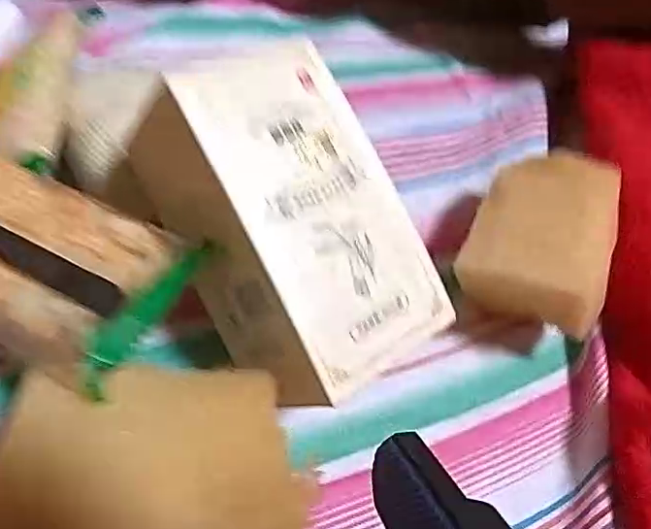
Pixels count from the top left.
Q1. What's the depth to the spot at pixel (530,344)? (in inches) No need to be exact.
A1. approximately 9 inches

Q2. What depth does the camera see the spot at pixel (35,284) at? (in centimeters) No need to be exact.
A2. approximately 13 centimeters

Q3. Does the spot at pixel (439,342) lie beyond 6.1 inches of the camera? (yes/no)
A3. yes

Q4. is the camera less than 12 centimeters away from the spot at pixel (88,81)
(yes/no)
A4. no

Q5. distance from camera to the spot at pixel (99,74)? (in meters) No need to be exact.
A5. approximately 0.21 meters

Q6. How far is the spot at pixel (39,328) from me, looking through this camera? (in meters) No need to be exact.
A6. approximately 0.13 meters

